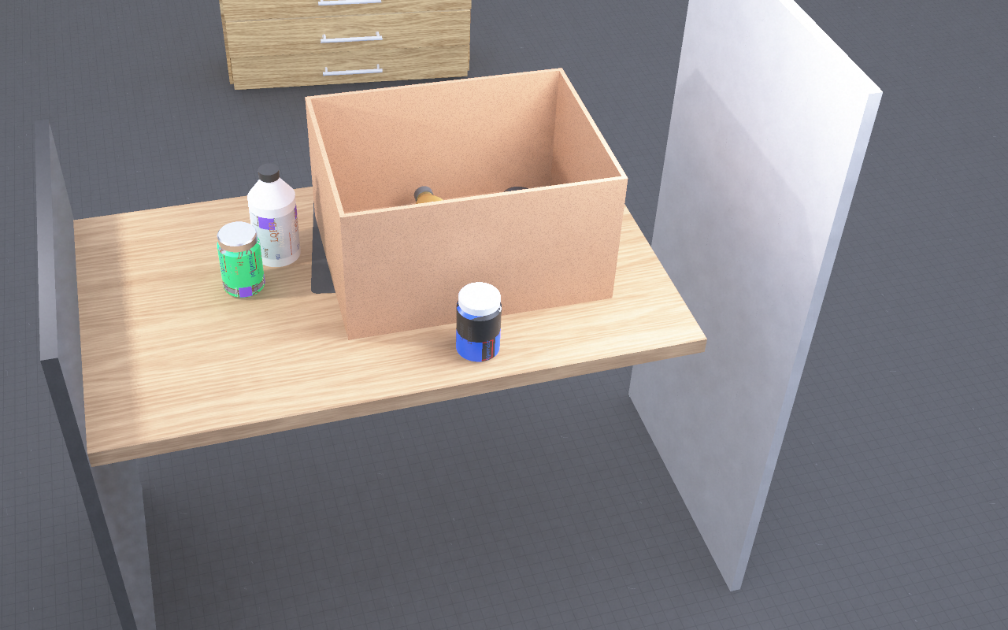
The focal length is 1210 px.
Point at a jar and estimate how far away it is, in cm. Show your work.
Location: (478, 322)
Edge pixels: (478, 282), (478, 361)
Apparent span = 361 − 282 = 79 px
Physical span ≈ 11.2 cm
Distance = focal length × physical span ÷ apparent span = 1210 × 11.2 ÷ 79 = 171.5 cm
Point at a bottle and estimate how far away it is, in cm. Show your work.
Location: (275, 217)
Edge pixels: (250, 218), (296, 212)
Apparent span = √((296 − 250)² + (218 − 212)²) = 46 px
Physical span ≈ 6.7 cm
Distance = focal length × physical span ÷ apparent span = 1210 × 6.7 ÷ 46 = 176.2 cm
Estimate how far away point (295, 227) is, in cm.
181.5
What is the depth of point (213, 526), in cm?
229.7
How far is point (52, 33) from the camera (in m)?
3.637
